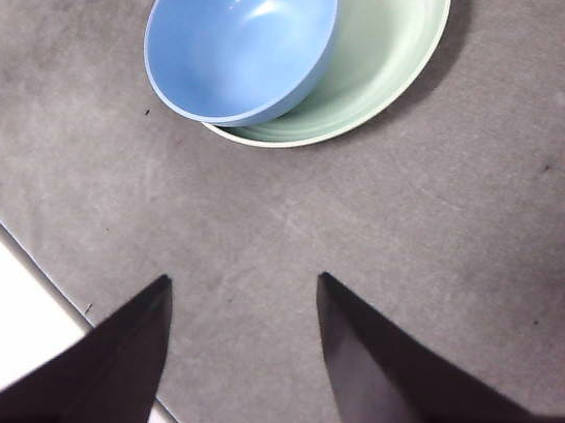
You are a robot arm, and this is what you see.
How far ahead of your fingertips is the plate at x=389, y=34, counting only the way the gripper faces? Around 21.5 cm forward.
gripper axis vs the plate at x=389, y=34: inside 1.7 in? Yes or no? no
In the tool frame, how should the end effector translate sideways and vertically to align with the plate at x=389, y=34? Go 9.6 cm right and 4.9 cm up.
